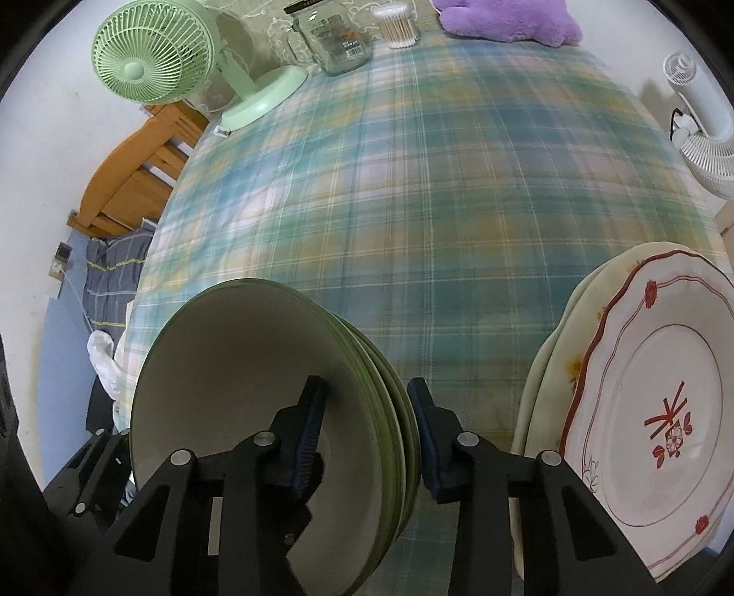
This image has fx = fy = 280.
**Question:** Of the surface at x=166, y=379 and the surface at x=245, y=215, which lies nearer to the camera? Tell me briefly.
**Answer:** Looks like the surface at x=166, y=379.

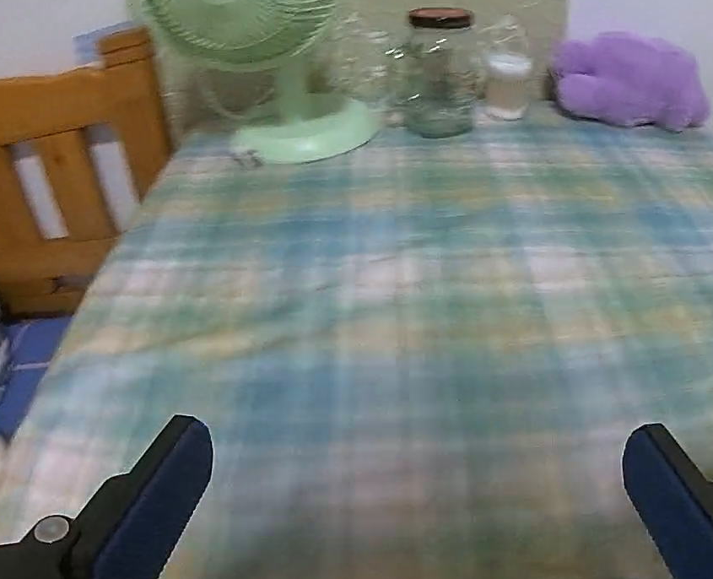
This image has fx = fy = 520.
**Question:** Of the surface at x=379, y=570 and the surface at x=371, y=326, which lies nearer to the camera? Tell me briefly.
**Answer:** Looks like the surface at x=379, y=570.

